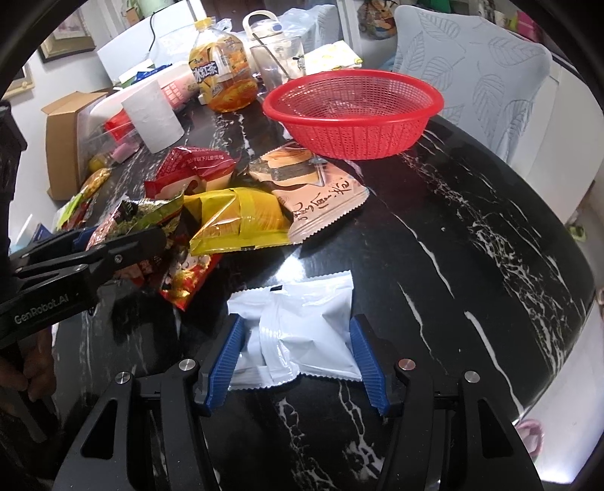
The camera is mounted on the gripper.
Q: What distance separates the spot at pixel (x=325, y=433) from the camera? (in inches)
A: Approx. 4 inches
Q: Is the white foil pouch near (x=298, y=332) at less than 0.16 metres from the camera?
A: Yes
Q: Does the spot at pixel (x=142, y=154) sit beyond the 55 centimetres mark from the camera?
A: No
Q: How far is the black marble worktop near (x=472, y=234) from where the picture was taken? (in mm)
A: Approx. 135 millimetres
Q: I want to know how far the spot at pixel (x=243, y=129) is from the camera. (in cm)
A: Approx. 29 centimetres
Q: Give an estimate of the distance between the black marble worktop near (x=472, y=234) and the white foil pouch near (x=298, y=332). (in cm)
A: Approx. 14 centimetres
